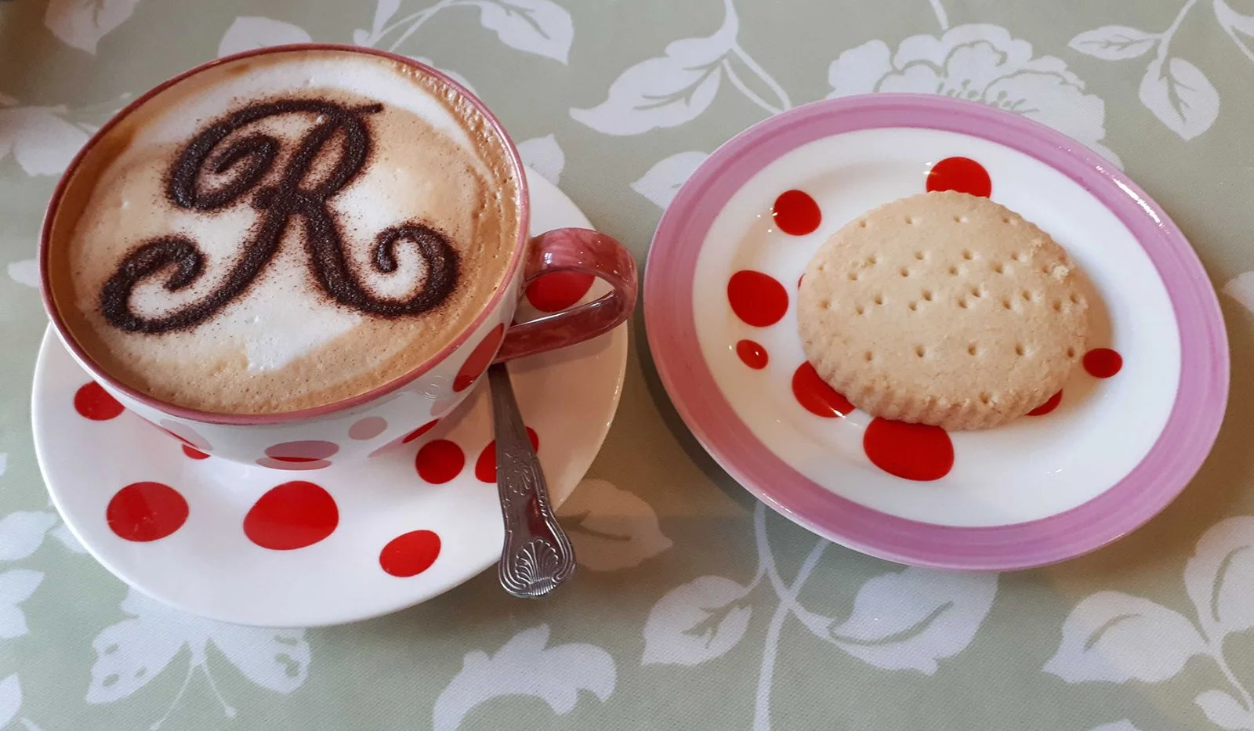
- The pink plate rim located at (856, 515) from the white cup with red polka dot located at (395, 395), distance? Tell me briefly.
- Somewhere around 11.8 centimeters.
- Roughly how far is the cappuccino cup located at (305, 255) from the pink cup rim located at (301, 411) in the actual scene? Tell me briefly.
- Approximately 4.4 centimeters.
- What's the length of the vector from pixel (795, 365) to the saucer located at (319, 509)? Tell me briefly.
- approx 13.6 centimeters
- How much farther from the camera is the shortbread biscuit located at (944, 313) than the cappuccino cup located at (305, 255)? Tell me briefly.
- Looks like 4.6 centimeters.
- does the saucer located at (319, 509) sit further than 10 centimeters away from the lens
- yes
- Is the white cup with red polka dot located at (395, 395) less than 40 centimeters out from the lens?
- yes
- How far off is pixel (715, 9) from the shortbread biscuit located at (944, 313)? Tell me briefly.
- Roughly 15.7 centimeters.
